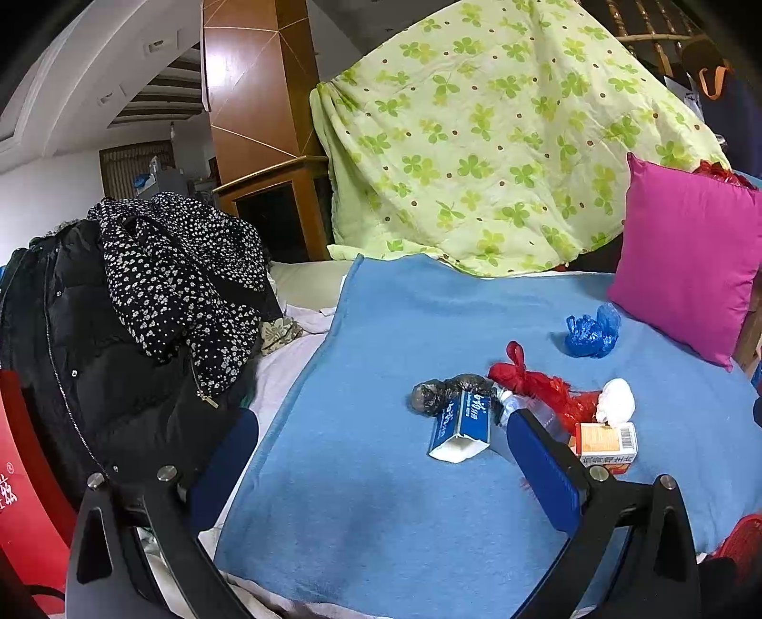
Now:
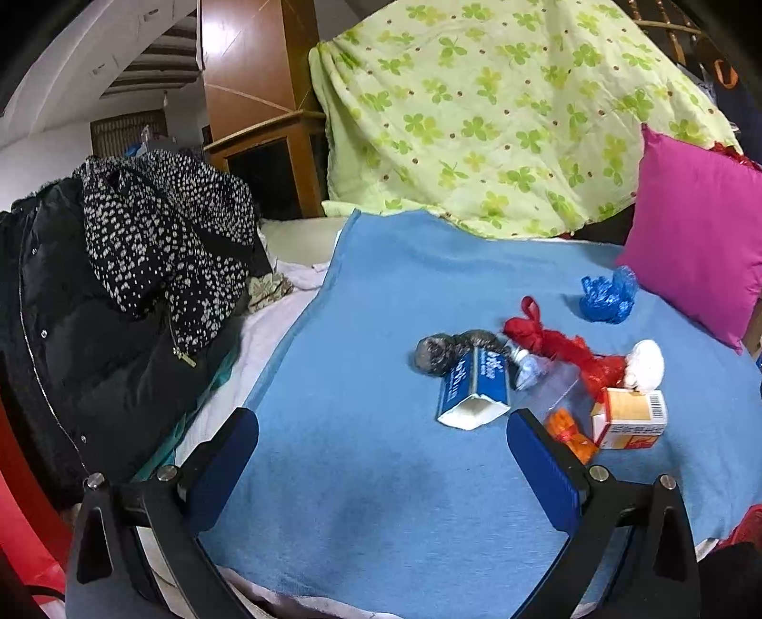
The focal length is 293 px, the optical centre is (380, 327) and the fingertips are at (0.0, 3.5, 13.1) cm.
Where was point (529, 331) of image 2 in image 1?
[512, 374]
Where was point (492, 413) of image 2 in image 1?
[475, 449]
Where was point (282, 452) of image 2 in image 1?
[297, 480]
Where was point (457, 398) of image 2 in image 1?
[445, 437]
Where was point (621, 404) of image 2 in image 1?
[592, 438]
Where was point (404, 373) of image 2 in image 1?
[401, 413]
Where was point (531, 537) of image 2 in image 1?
[511, 553]
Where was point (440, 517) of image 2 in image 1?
[432, 536]
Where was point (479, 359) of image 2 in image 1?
[465, 402]
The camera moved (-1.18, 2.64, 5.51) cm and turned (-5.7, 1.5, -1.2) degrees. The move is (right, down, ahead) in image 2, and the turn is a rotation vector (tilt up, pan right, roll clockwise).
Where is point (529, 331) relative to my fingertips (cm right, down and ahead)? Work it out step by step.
In image 1: (512, 374)
Lens distortion: too large to triangulate
Depth ~ 32.1 cm
Right of the camera ~ 18.1 cm
Down from the camera ~ 0.5 cm
From the fingertips = (right, down, depth) - fingertips = (18.1, 0.5, 32.1) - (0.0, 3.5, 13.1) = (18.1, -3.0, 19.0) cm
Is that point where the fingertips would close? no
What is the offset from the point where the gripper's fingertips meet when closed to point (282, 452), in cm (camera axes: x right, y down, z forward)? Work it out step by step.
In image 1: (297, 480)
Lens distortion: too large to triangulate
Depth ~ 29.5 cm
Right of the camera ~ -11.0 cm
Down from the camera ~ 14.1 cm
From the fingertips = (right, down, depth) - fingertips = (-11.0, 14.1, 29.5) - (0.0, 3.5, 13.1) = (-11.0, 10.6, 16.4) cm
Is that point where the fingertips would close? no
